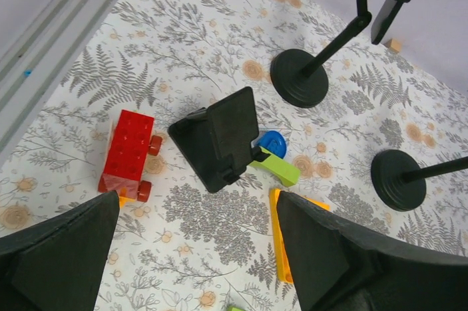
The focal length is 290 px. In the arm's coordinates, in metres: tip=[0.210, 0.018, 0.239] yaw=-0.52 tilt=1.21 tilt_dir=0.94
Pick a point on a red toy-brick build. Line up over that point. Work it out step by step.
Red toy-brick build: at (134, 143)
Where the gripper would land: (144, 232)
Offset right in the picture ~ -0.028 m
Offset up in the picture ~ 0.068 m
Picture right, in the arm's axes = (cos(yaw), sin(yaw)) = (cos(-0.52), sin(-0.52)) = (0.868, -0.497)
Picture up, in the arm's axes = (-sin(yaw), cos(yaw)) = (0.497, 0.868)
Move = offset right * picture right + offset up * picture up = -0.028 * (0.868, -0.497) + 0.068 * (0.497, 0.868) = (0.009, 0.073) m
New position = tip + move = (0.210, 0.018) + (0.009, 0.073) = (0.219, 0.091) m
Distance to move = sqrt(0.009**2 + 0.073**2) = 0.074 m
Lined up before the move (within 0.02 m)? 0.074 >= 0.02, so no
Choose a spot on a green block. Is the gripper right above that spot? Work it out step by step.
Green block: at (287, 172)
Where the gripper would land: (144, 232)
Offset right in the picture ~ 0.197 m
Offset up in the picture ~ 0.090 m
Picture right, in the arm's axes = (cos(yaw), sin(yaw)) = (cos(-0.52), sin(-0.52)) = (0.868, -0.497)
Picture up, in the arm's axes = (-sin(yaw), cos(yaw)) = (0.497, 0.868)
Move = offset right * picture right + offset up * picture up = 0.197 * (0.868, -0.497) + 0.090 * (0.497, 0.868) = (0.216, -0.020) m
New position = tip + move = (0.210, 0.018) + (0.216, -0.020) = (0.426, -0.002) m
Distance to move = sqrt(0.216**2 + (-0.020)**2) = 0.217 m
Lined up (within 0.02 m)? 0.217 >= 0.02, so no
